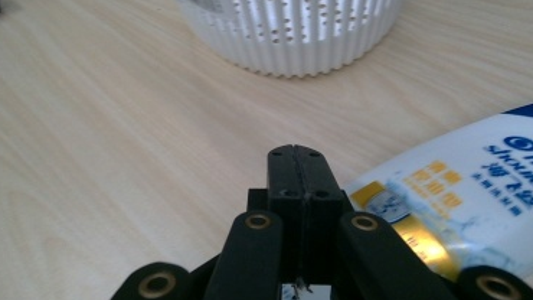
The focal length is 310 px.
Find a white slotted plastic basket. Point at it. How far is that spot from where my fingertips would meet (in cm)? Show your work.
Where the fingertips would meet: pixel (286, 165), depth: about 11.2 cm
White slotted plastic basket: pixel (290, 25), depth: about 15.0 cm
Ahead = object depth - fingertip depth = 15.0 - 11.2 = 3.8 cm
Right of the fingertips: about 0.5 cm
Down from the fingertips: about -6.5 cm
Distance = sqrt(ahead^2 + right^2 + down^2) = sqrt(3.8^2 + 0.5^2 + (-6.5)^2) = 7.5 cm
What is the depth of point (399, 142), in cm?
16.2
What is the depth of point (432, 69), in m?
0.18
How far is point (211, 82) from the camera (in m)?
0.20
